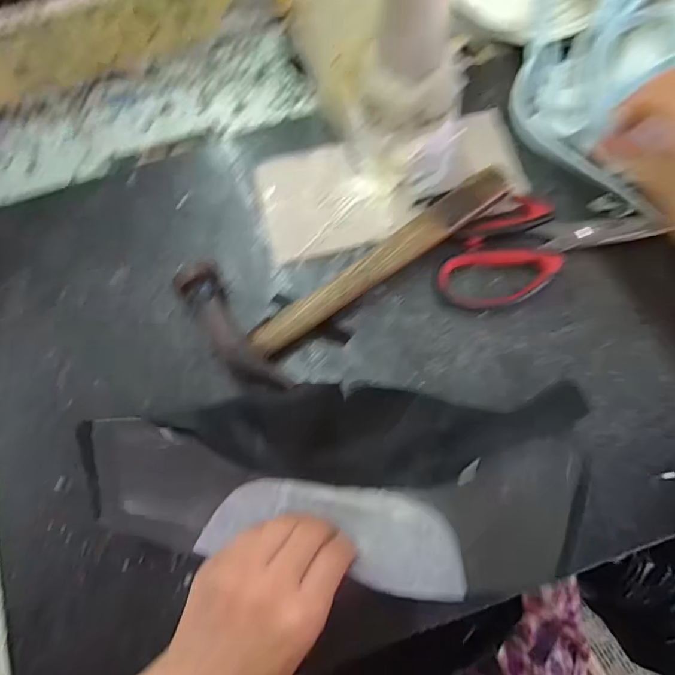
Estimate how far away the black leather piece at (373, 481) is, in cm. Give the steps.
Edge pixels: (92, 496), (587, 490)
Physical size ≈ 29.4 cm
Size in the image = sqrt((587 - 92)^2 + (496 - 490)^2) = 495 px
Focal length ≈ 440 px
Distance = focal length * physical size / size in the image = 440 * 29.4 / 495 = 26.1 cm
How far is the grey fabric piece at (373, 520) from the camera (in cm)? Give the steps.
Edge pixels: (203, 528), (466, 585)
Physical size ≈ 16.8 cm
Size in the image = sqrt((466 - 203)^2 + (585 - 528)^2) = 269 px
Distance = focal length * physical size / size in the image = 440 * 16.8 / 269 = 27.5 cm
